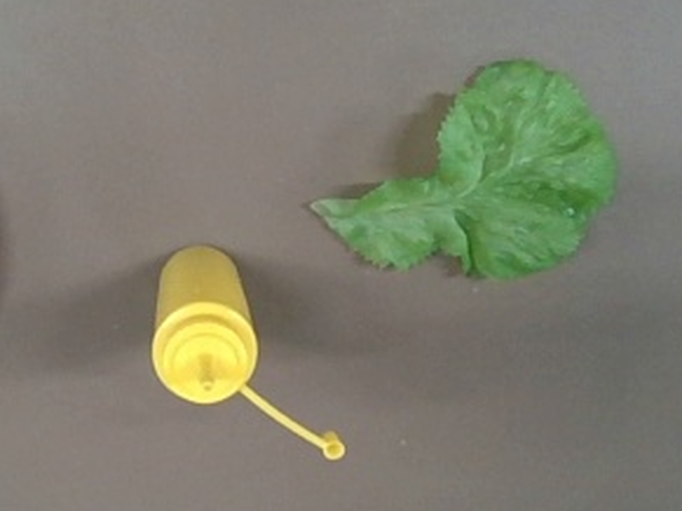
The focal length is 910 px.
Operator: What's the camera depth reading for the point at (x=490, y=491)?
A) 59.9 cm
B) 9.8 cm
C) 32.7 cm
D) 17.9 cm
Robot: A
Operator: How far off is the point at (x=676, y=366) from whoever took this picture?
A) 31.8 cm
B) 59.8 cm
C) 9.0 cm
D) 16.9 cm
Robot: B
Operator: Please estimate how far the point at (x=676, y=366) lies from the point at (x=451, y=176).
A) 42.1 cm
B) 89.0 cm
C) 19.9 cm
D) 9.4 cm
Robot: C
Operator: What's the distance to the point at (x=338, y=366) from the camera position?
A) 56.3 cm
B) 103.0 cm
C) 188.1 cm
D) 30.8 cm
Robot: A
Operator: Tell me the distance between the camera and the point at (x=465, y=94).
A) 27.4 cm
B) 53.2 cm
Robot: B
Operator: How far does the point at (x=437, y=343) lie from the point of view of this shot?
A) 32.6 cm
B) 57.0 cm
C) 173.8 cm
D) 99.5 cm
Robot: B
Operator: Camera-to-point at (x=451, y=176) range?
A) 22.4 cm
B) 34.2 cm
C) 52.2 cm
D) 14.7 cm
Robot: C
